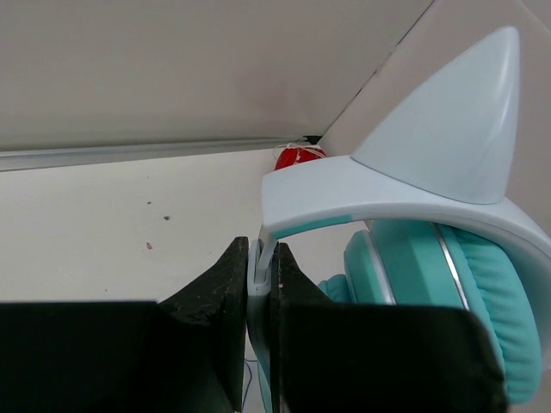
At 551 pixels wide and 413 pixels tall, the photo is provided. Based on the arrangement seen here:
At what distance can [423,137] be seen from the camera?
3.80 inches

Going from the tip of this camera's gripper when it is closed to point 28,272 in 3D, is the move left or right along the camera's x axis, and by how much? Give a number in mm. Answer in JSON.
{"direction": "left", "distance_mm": 374}

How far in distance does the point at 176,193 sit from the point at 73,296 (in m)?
0.28

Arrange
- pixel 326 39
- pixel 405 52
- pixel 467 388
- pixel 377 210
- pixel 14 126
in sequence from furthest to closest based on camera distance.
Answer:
pixel 405 52
pixel 326 39
pixel 14 126
pixel 377 210
pixel 467 388

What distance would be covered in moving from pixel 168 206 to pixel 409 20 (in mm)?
660

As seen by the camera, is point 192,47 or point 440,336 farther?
point 192,47

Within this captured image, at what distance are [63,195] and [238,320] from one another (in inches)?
24.26

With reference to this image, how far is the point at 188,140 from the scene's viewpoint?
799 millimetres

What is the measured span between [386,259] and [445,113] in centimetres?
5.2

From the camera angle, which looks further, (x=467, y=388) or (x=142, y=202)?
(x=142, y=202)

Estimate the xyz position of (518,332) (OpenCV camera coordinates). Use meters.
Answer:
(0.073, 0.037, 0.100)

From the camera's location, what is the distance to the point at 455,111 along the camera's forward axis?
93mm

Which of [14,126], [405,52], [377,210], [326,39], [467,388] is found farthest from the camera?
[405,52]

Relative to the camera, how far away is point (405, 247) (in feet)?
0.37

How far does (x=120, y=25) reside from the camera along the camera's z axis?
0.48 m

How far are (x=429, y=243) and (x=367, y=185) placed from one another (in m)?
0.03

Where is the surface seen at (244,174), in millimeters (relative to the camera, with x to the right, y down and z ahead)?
(-77, -86, 828)

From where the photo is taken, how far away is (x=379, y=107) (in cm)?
87.4

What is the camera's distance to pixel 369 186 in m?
0.10

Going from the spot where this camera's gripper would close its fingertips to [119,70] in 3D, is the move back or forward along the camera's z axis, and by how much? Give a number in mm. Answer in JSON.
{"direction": "forward", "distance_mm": 402}

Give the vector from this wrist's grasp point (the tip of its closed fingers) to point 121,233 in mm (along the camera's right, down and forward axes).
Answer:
(-274, 27, 463)

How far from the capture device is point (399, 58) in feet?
2.64

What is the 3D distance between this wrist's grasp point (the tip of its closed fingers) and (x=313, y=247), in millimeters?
676

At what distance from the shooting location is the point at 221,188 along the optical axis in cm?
77.2

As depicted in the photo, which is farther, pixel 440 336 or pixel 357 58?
pixel 357 58

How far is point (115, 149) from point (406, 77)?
0.68 m

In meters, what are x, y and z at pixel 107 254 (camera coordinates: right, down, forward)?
(-0.292, 0.077, 0.582)
